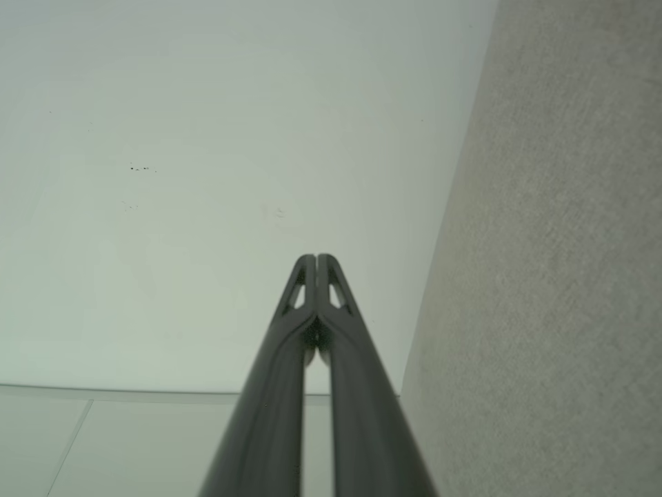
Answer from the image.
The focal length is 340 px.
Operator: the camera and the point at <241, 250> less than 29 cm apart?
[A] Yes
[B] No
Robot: B
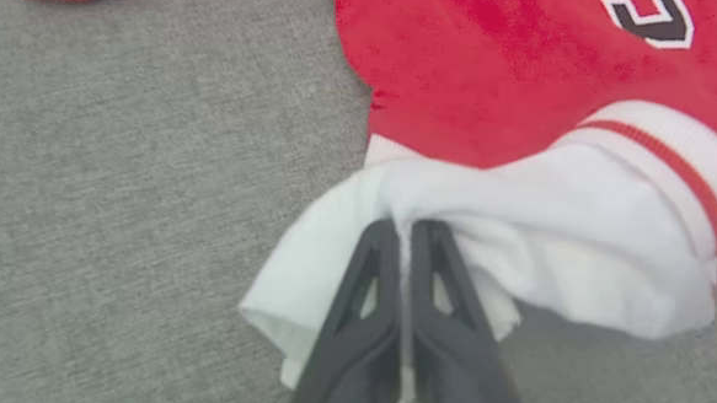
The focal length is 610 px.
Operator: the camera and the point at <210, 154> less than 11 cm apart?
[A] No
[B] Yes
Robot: A
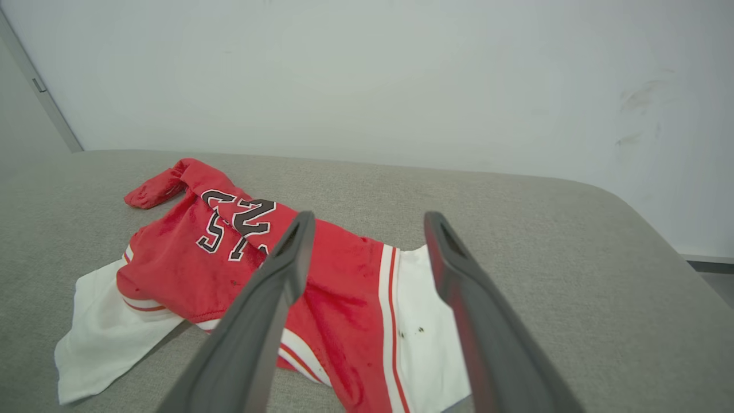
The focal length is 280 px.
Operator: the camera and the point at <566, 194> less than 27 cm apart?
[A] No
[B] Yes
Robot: A
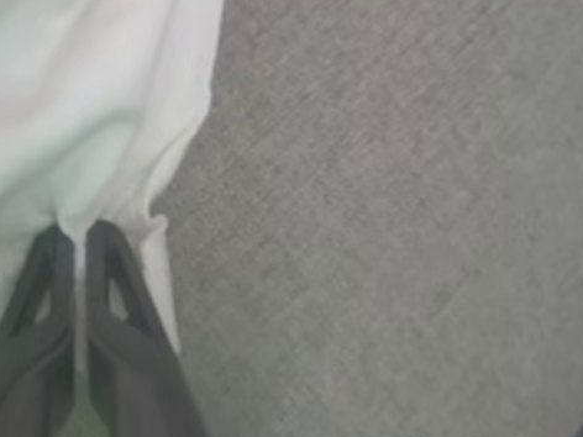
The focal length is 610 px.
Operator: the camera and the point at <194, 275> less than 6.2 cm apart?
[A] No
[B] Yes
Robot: A
